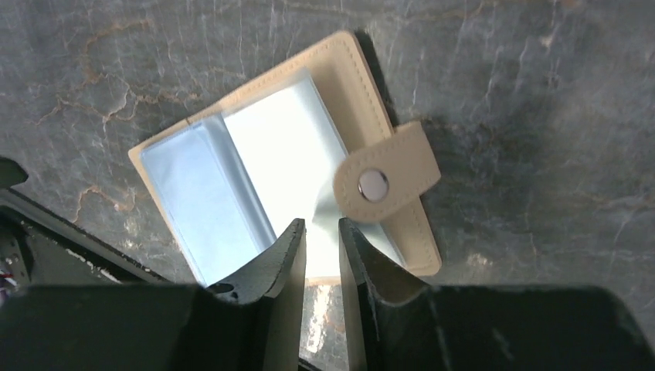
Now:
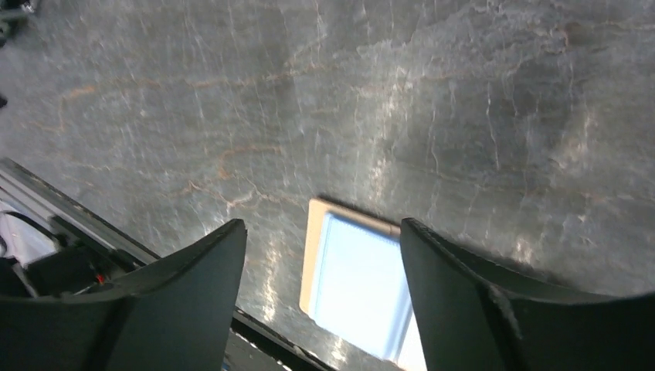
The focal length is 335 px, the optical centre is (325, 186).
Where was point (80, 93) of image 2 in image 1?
out of view
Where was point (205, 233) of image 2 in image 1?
[86, 165]
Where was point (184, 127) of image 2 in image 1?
[35, 15]
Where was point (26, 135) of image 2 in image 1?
out of view
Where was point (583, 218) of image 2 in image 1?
[548, 40]
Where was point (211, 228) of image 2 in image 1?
[90, 157]
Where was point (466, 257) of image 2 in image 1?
on the gripper
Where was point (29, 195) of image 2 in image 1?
out of view
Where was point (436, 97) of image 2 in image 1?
out of view
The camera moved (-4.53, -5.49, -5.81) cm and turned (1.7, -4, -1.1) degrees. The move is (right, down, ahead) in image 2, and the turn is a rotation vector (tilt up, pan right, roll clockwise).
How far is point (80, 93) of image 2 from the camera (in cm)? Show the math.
Match in image 1: out of view, so can't triangulate
Depth by eye ≈ 35.2 cm
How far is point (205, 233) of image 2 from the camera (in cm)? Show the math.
Match in image 1: (86, 165)
Lens distortion: small
Without the rotation = (86, 165) rotated by (-1.7, 4, 1.1) degrees = (120, 172)
Shift in x = 120 − 205 = -85 px
Pixels from centre = 120 − 325 = -205 px
Depth = (focal length × move right − pixels from centre × move ahead) ÷ shift = (335 × (-4.53) − (-205) × (-5.81)) ÷ (-85) = (-1517.55 − 1191.05) ÷ (-85) = -2708.6 ÷ (-85) = 31.9 cm
